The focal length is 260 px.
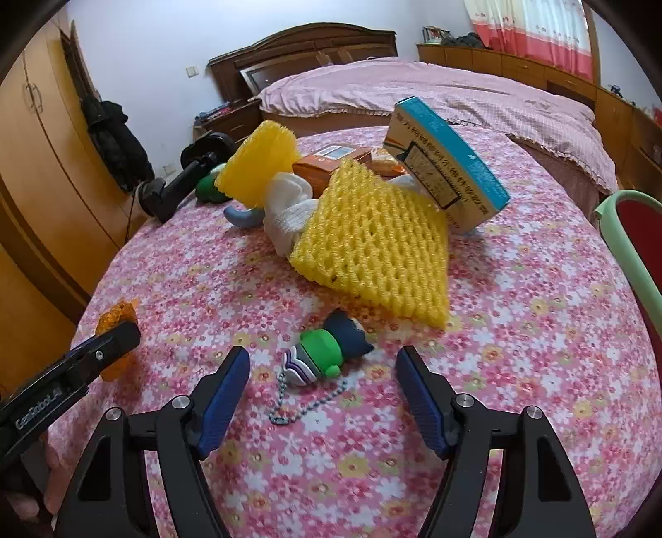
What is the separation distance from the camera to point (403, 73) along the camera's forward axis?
4.125 feet

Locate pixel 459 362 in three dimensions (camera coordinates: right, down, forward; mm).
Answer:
(64, 38, 107)

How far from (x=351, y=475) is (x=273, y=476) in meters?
0.035

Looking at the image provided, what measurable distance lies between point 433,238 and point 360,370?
78 millimetres

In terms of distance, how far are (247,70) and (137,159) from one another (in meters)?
1.086

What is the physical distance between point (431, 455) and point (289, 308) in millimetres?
110

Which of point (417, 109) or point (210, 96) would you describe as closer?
point (417, 109)

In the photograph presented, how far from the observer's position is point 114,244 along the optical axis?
2.311ft

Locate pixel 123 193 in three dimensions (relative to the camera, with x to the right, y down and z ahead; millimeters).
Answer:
(-1177, -523, 1076)

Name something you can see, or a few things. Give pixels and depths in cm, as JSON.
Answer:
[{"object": "blue-edged carton", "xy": [447, 166], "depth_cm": 12.7}, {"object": "white cloth", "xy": [290, 207], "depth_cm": 14.8}, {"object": "orange box", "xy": [331, 159], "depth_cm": 15.8}]

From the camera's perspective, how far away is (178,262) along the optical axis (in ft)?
0.704

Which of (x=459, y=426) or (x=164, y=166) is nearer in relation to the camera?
(x=459, y=426)

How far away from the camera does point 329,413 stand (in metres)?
0.106

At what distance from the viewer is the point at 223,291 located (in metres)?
0.174

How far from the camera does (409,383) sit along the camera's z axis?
0.093m

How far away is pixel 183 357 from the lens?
5.72 inches

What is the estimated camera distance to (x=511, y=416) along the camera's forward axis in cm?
6.3

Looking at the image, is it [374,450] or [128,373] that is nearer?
[374,450]
